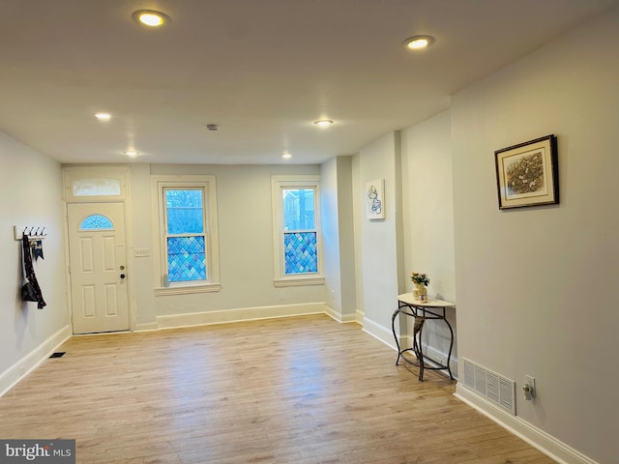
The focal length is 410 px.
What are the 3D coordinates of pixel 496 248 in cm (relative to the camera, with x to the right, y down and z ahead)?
(130, 12, 282)

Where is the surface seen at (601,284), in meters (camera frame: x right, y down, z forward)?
(1.51, 0.27, 2.11)

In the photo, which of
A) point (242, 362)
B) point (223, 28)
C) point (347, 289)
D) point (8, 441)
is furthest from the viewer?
point (347, 289)

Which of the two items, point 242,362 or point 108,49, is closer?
point 108,49

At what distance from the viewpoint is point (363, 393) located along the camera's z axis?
11.4 feet

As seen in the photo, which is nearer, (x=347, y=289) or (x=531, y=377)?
(x=531, y=377)

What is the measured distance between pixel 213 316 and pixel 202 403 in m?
2.95

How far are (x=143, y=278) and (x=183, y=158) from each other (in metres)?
1.88

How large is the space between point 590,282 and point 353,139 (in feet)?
10.5

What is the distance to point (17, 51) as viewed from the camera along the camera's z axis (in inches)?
87.1

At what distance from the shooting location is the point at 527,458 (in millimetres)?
2447

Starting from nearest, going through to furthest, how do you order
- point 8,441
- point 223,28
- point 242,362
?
point 223,28, point 8,441, point 242,362

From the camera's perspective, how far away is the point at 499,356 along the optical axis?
2852mm

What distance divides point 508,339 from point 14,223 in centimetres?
466

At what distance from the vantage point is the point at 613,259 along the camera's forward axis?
2047 mm

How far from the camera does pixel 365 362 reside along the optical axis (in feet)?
14.0

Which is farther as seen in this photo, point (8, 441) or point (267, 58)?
point (8, 441)

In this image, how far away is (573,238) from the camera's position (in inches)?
88.7

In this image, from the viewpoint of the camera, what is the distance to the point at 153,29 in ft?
6.63

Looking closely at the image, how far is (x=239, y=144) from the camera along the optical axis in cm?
486

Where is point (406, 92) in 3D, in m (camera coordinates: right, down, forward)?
(0.75, -1.08, 3.14)

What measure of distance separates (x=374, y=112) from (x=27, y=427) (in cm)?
377

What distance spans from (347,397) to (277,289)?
10.8ft
